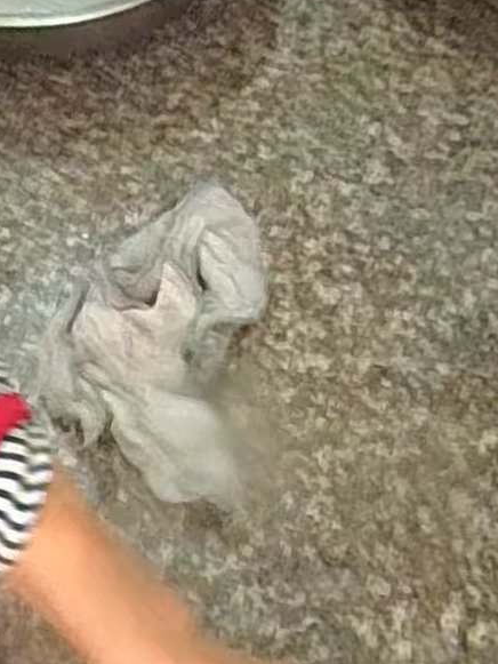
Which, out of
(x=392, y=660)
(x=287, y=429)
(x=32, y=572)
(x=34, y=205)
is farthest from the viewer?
(x=34, y=205)

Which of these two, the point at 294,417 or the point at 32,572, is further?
the point at 294,417

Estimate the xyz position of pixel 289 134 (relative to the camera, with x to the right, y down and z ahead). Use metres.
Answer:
(0.032, -0.158, 0.665)

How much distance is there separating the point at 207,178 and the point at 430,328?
0.646 ft

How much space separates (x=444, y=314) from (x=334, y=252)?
88 millimetres

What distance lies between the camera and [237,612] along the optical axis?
1.617 feet

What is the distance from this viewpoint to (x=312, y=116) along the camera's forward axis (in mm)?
675

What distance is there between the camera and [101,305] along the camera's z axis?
0.54 meters

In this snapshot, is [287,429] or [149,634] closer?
[149,634]

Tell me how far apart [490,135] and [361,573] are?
360 mm

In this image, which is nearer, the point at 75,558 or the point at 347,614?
the point at 75,558

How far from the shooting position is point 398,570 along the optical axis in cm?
50.8

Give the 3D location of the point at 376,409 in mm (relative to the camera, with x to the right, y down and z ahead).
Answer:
(81, 49, 556)

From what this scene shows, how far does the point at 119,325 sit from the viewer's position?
21.04 inches

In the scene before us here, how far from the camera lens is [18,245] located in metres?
0.61

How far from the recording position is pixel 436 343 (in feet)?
1.90

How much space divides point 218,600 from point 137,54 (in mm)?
446

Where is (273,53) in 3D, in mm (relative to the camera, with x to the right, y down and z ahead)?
(21, -239, 708)

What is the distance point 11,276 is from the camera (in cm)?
59.3

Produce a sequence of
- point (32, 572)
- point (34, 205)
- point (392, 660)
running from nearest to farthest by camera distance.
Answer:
point (32, 572), point (392, 660), point (34, 205)

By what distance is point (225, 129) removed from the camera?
2.185 feet

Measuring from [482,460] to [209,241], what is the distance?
223 mm

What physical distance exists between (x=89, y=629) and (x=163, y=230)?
0.972ft
